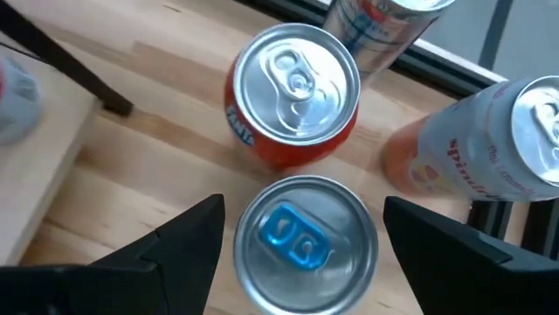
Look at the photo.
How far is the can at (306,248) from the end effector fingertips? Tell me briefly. It's 1.7 cm.
